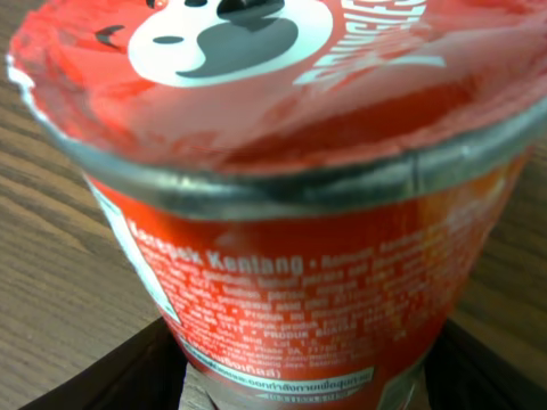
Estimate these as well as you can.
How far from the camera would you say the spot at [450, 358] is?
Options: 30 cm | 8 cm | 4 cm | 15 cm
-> 8 cm
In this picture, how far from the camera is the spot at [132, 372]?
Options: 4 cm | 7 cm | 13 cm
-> 7 cm
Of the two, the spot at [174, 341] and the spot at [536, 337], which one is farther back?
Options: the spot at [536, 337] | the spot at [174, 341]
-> the spot at [536, 337]
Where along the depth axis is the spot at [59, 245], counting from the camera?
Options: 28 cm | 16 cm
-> 16 cm
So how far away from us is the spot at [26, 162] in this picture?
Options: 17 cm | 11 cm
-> 17 cm
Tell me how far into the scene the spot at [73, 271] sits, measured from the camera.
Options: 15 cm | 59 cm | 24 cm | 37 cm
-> 15 cm
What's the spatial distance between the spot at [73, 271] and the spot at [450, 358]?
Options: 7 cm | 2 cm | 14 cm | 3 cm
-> 14 cm
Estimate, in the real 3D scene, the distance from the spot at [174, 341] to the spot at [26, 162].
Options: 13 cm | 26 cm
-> 13 cm
